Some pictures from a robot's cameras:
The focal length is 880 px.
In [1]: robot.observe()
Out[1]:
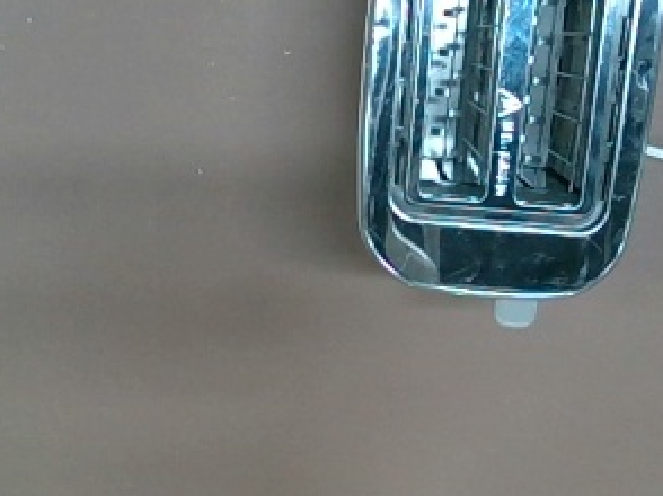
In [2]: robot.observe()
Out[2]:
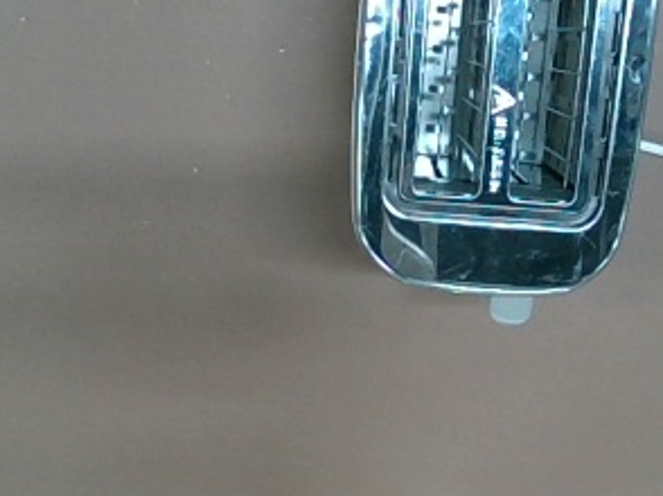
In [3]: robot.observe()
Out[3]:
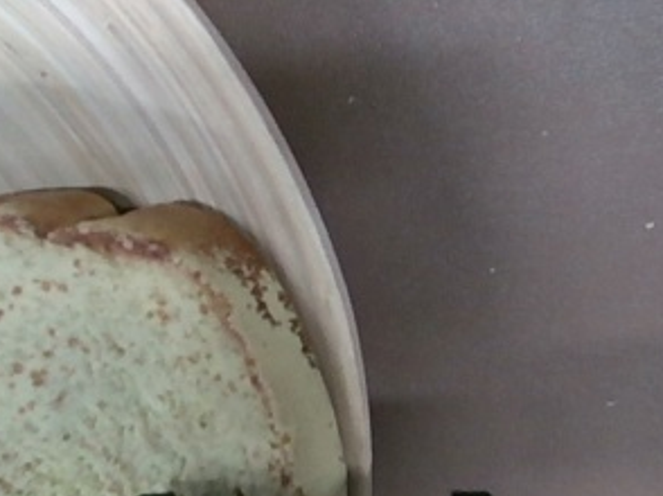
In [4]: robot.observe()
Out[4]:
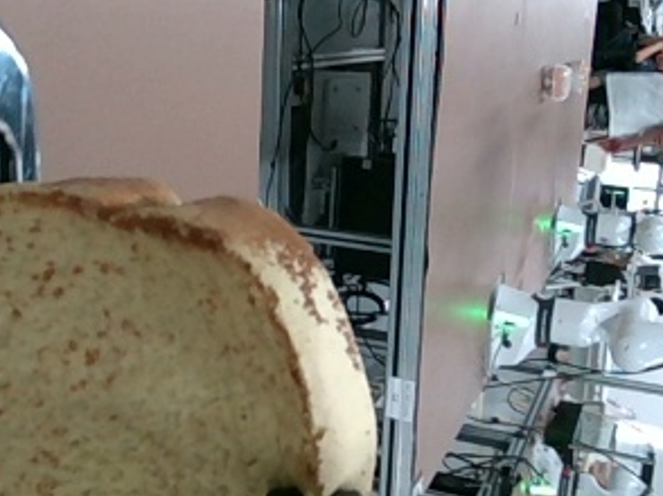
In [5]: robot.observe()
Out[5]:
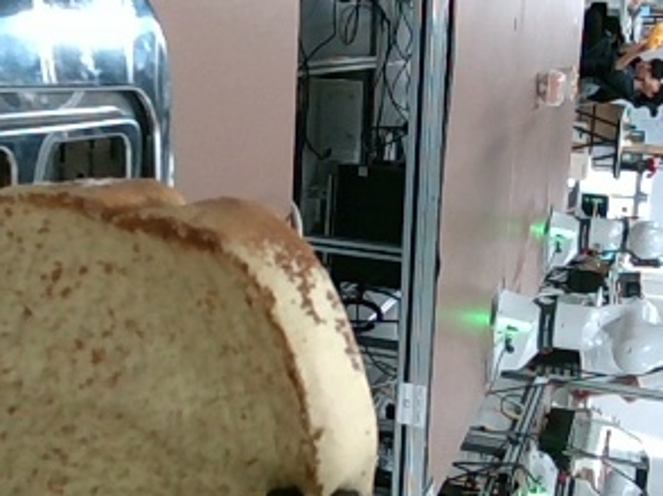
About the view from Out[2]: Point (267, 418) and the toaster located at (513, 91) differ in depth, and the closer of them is the toaster located at (513, 91).
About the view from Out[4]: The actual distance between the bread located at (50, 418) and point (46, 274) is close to 2.9 cm.
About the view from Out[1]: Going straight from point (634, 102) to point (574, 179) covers 5.5 cm.
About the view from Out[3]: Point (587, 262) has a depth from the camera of 19.6 cm.
